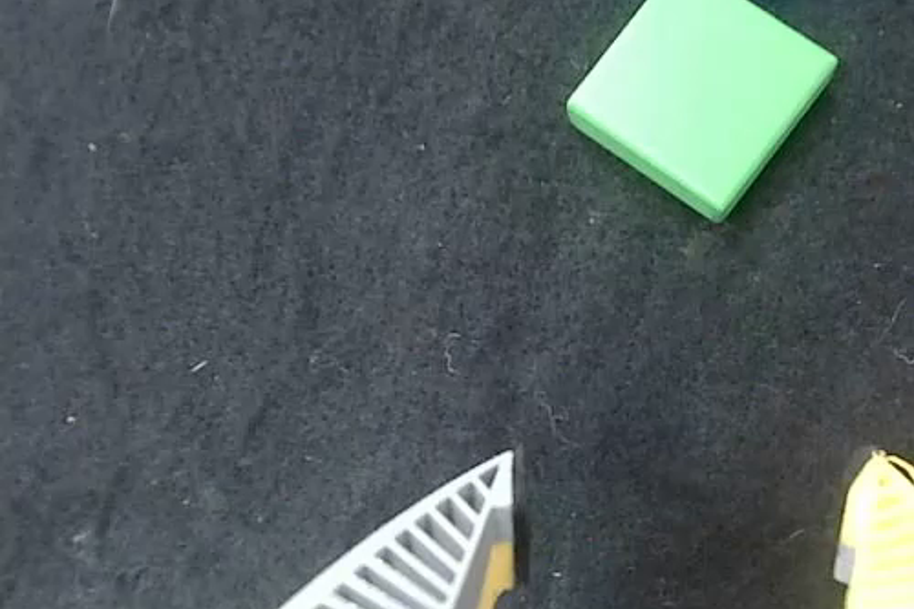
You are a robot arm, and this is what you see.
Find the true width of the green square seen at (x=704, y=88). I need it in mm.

It measures about 36 mm.

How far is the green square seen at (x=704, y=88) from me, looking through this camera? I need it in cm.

Close to 15.1 cm.

